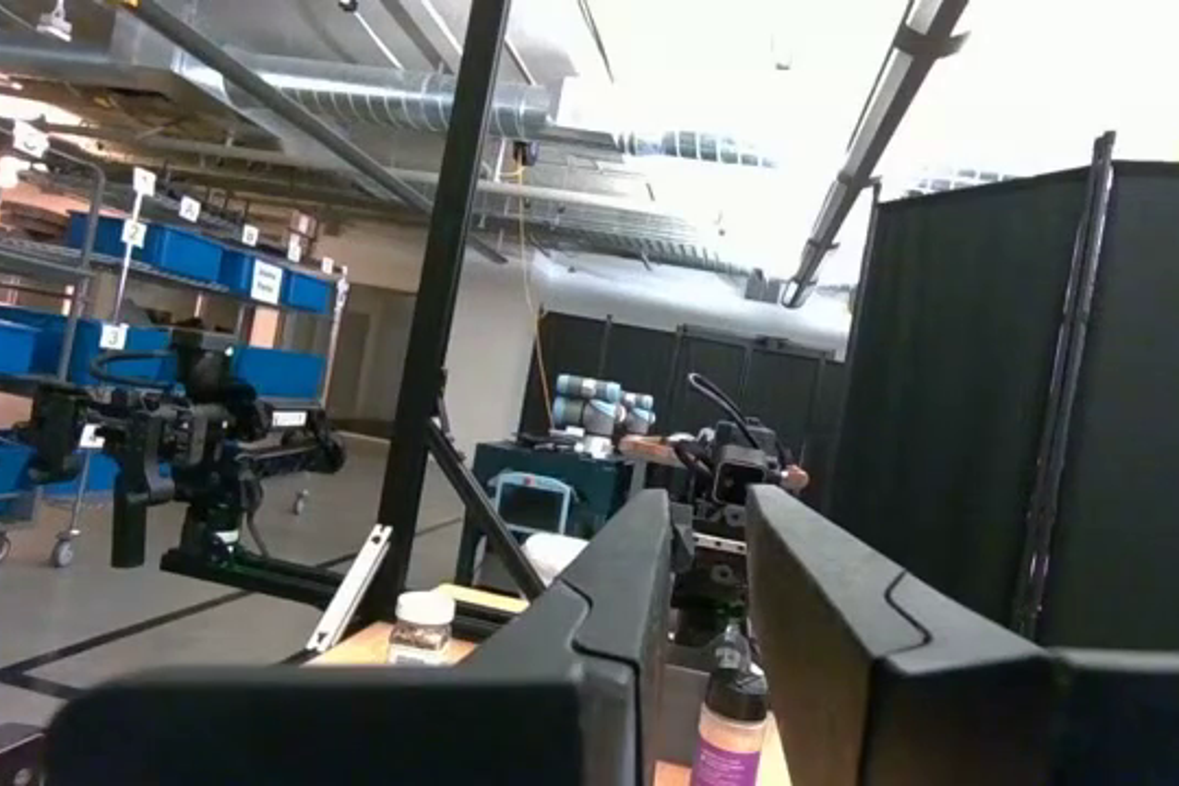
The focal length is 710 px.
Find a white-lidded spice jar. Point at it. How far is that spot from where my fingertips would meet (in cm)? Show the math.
Where the fingertips would meet: pixel (704, 517), depth ~ 10.9 cm
White-lidded spice jar: pixel (424, 612), depth ~ 55.6 cm
Forward = object depth - fingertip depth = 55.6 - 10.9 = 44.7 cm
Right of the fingertips ~ -17.7 cm
Down from the fingertips ~ 15.2 cm
Straight-line distance = sqrt(forward**2 + right**2 + down**2) = sqrt(44.7**2 + (-17.7)**2 + 15.2**2) = 50.4 cm
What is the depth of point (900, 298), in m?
1.62
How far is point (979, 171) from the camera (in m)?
3.77
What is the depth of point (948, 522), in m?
1.44
